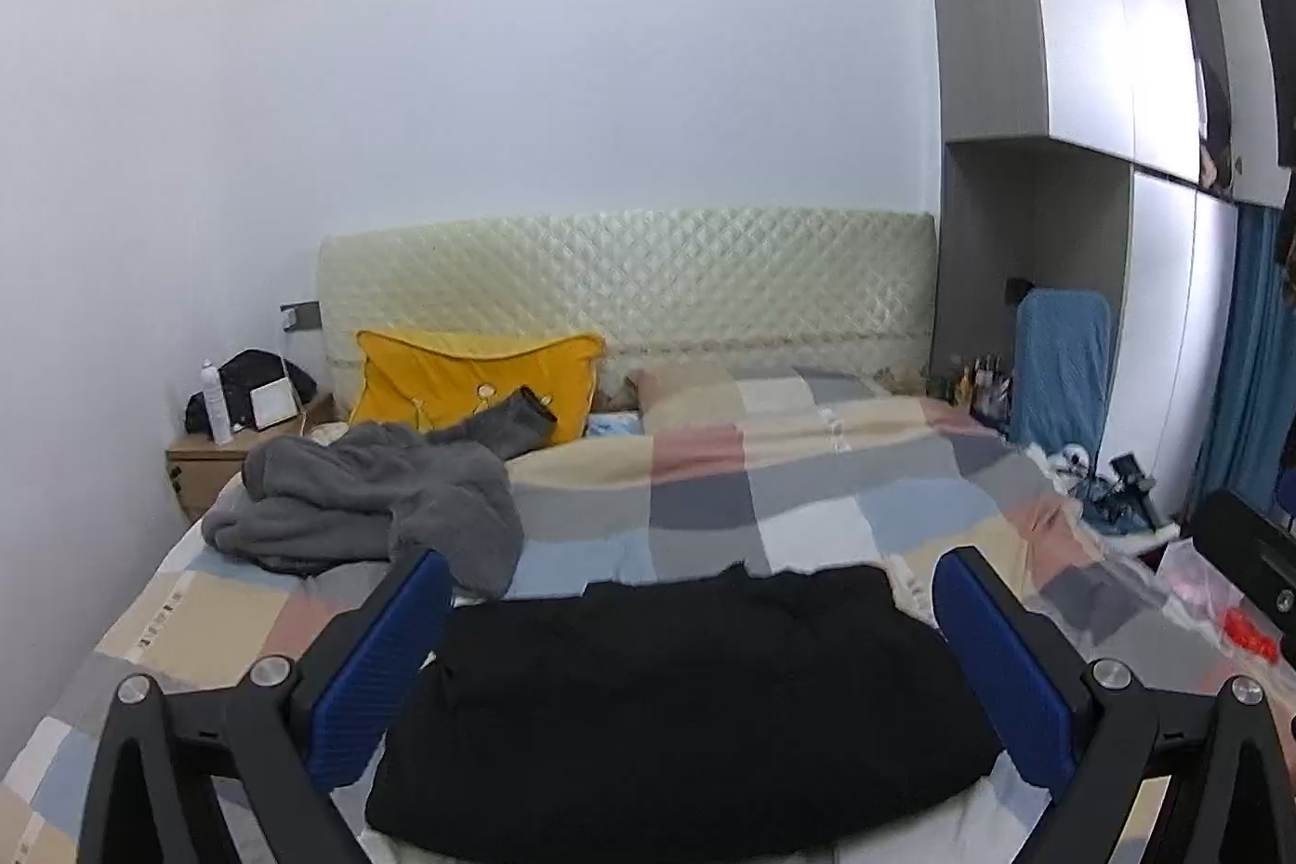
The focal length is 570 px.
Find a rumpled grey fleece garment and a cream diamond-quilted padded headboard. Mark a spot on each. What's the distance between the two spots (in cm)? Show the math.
Rumpled grey fleece garment: at (371, 505), depth ≈ 83.9 cm
Cream diamond-quilted padded headboard: at (620, 280), depth ≈ 145.3 cm
Difference in the image plane ≈ 59.0 cm
Depth difference = 145.3 − 83.9 = 61.4 cm
Distance = √(difference in the image plane² + depth difference²) = √(59.0² + 61.4²) = 85.2 cm
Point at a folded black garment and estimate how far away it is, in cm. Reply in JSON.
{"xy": [686, 713], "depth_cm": 40.2}
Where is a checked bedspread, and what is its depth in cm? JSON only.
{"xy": [787, 481], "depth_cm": 103.8}
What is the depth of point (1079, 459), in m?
1.20
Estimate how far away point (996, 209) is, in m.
1.53
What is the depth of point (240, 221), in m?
1.32
